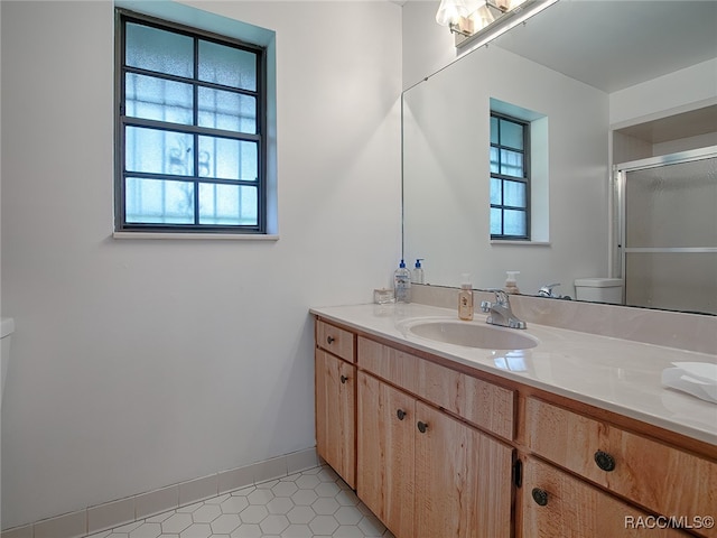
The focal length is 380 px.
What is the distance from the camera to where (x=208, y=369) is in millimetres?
1635

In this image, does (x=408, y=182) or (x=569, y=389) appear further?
(x=408, y=182)

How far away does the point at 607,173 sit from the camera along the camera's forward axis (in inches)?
48.0

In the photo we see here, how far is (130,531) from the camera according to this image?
1444 millimetres

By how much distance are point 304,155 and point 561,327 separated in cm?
132

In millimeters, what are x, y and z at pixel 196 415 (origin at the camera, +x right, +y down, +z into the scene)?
(-697, 630, 1618)

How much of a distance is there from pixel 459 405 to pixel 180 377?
1.18 meters

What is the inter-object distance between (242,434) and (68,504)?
0.65 m

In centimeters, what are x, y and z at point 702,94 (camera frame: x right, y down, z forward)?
(92, -47, 100)

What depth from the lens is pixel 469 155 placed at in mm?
1792

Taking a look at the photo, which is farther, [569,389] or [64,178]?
[64,178]

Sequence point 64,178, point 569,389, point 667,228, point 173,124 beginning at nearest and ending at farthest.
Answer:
point 569,389 → point 667,228 → point 64,178 → point 173,124

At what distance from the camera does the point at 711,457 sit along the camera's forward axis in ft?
1.84

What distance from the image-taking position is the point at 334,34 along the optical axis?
188 centimetres

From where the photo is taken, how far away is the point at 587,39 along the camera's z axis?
4.30 feet

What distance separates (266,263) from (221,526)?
41.9 inches

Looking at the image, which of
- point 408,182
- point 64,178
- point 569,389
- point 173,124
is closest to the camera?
point 569,389

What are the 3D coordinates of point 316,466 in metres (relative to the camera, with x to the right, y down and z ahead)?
(-0.21, 0.98, 1.86)

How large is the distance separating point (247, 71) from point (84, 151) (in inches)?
33.6

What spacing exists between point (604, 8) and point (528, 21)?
29 cm

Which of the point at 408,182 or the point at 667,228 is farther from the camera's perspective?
the point at 408,182

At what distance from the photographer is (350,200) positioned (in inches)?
76.1

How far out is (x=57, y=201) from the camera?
1356 mm
